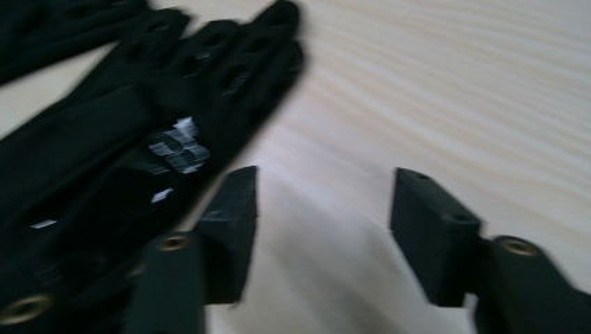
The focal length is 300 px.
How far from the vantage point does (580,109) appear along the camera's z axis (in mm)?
145

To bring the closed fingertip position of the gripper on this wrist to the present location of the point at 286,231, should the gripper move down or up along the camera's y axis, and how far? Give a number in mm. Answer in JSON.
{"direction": "down", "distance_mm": 20}

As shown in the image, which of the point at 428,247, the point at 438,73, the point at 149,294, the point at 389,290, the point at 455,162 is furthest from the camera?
the point at 438,73

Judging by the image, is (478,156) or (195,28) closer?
(478,156)

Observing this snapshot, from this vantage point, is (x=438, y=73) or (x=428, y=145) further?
(x=438, y=73)

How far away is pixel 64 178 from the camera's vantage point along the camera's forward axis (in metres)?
0.125

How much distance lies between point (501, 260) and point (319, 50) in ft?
0.475

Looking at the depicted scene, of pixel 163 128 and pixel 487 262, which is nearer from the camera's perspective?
pixel 487 262

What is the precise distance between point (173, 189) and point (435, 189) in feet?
0.333

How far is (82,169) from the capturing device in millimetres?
126

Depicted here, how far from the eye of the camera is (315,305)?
11.0 cm

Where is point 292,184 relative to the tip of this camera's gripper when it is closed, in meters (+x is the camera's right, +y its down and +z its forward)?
(-0.010, 0.001, 0.021)

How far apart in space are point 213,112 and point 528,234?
5.63 inches

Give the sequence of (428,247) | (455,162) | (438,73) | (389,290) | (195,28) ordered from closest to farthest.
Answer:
(428,247) → (389,290) → (455,162) → (438,73) → (195,28)

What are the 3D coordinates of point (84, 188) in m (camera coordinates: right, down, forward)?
(-0.088, 0.009, 0.126)

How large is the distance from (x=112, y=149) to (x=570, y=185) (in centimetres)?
19.6

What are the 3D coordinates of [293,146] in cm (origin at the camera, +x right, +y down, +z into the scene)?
(-0.1, -0.9, 14.3)

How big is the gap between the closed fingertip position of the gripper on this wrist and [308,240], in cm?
2.5

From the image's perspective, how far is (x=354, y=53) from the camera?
0.172 meters

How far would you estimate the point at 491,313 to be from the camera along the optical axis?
0.062 metres

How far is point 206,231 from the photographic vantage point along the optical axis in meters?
0.070

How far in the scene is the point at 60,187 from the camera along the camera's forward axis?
0.404 feet

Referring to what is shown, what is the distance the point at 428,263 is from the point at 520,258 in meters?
0.019

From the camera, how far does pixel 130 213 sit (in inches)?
4.86

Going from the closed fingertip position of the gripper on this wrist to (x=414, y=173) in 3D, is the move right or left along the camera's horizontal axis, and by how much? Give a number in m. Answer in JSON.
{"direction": "right", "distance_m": 0.027}

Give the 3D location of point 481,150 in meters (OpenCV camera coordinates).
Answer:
(0.085, -0.007, 0.138)
